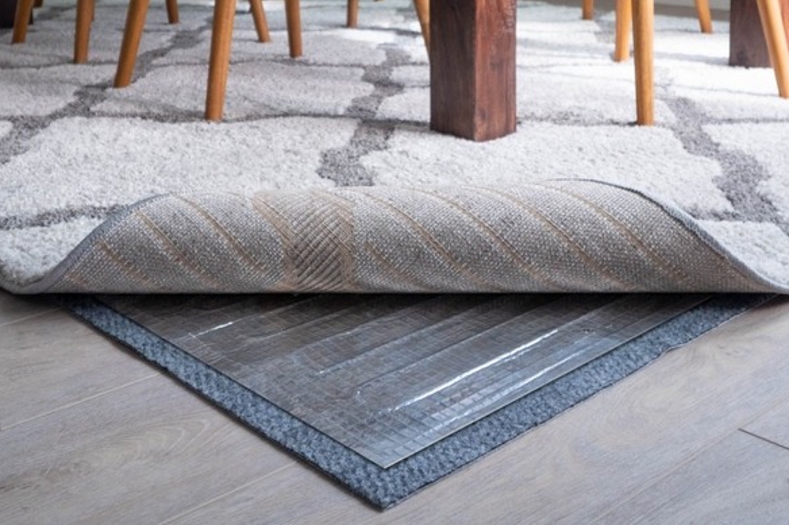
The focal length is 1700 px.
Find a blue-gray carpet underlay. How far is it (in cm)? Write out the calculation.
Position in the image: (437, 451)
Endpoints: (64, 305), (766, 300)
Span in pixels = √((766 - 64)² + (305 - 300)²) = 702 px
Physical span ≈ 57.0 cm
Distance from the camera = focal length × physical span / span in pixels = 1700 × 57.0 / 702 = 138.0 cm
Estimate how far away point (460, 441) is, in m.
1.323
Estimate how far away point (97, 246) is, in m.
1.561
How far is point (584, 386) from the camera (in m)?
1.407
